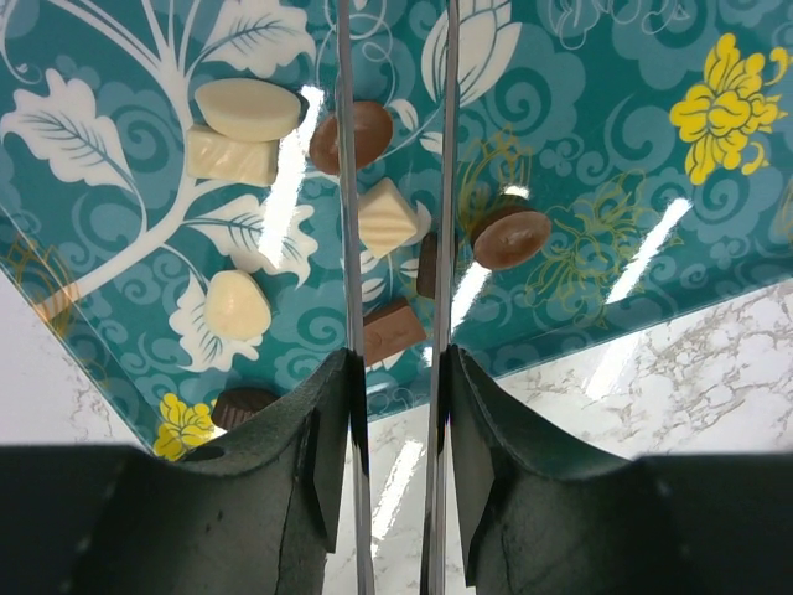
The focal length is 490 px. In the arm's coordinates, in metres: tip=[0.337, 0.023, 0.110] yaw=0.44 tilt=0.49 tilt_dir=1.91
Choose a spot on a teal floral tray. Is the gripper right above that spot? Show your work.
Teal floral tray: at (639, 120)
Going straight down, the gripper lands at: (389, 263)
Error right in the picture: about 0.113 m
Error up in the picture: about 0.065 m
Picture right, in the arm's axes = (cos(yaw), sin(yaw)) = (cos(0.44), sin(0.44)) = (0.905, 0.426)
Picture up, in the arm's axes = (-sin(yaw), cos(yaw)) = (-0.426, 0.905)
Move = error right * picture right + error up * picture up = 0.113 * (0.905, 0.426) + 0.065 * (-0.426, 0.905) = (0.075, 0.107) m
Target = tip + move = (0.337, 0.023) + (0.075, 0.107) = (0.412, 0.130) m
Distance to move = sqrt(0.075^2 + 0.107^2) = 0.131 m
Lined up (within 0.02 m)? 0.131 >= 0.02, so no
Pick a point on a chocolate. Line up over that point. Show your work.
Chocolate: at (392, 329)
Going straight down, the gripper lands at: (389, 263)
Error right in the picture: about 0.000 m
Error up in the picture: about -0.029 m
Picture right, in the arm's axes = (cos(yaw), sin(yaw)) = (cos(0.44), sin(0.44)) = (0.905, 0.426)
Picture up, in the arm's axes = (-sin(yaw), cos(yaw)) = (-0.426, 0.905)
Move = error right * picture right + error up * picture up = 0.000 * (0.905, 0.426) + (-0.029) * (-0.426, 0.905) = (0.012, -0.026) m
Target = tip + move = (0.337, 0.023) + (0.012, -0.026) = (0.349, -0.003) m
Distance to move = sqrt(0.012^2 + (-0.026)^2) = 0.029 m
Lined up before the move (within 0.02 m)? 0.029 >= 0.02, so no
